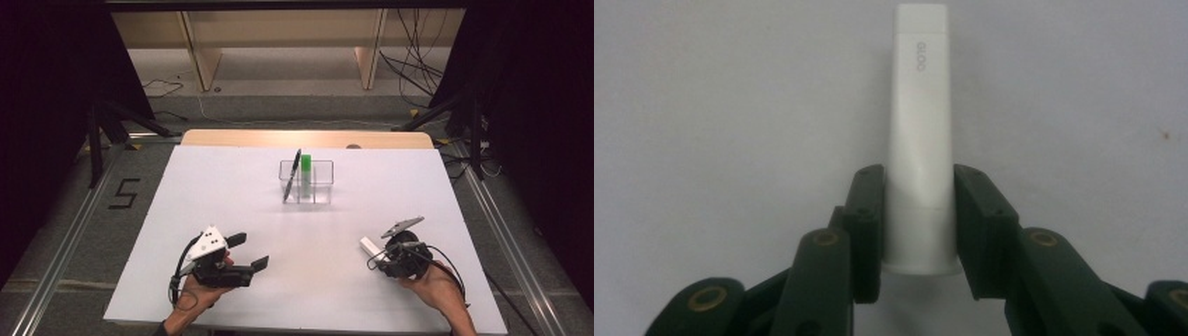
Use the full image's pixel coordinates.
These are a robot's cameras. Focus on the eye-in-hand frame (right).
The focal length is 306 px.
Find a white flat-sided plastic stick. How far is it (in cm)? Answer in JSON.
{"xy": [919, 105], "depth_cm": 8.1}
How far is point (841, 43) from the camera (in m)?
0.13
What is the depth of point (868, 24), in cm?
13.3
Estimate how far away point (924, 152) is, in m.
0.08
